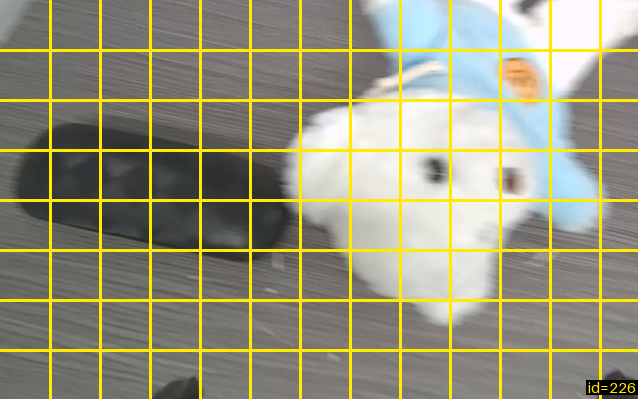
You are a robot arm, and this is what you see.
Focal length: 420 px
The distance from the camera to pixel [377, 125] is 21.5 cm.
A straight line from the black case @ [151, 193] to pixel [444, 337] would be 20.1 cm long.
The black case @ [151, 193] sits 27.3 cm from the camera.
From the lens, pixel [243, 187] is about 27.9 cm away.
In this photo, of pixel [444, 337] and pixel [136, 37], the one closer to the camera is pixel [444, 337].
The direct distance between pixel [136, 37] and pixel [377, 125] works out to 24.4 cm.
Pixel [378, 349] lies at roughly 27.4 cm from the camera.
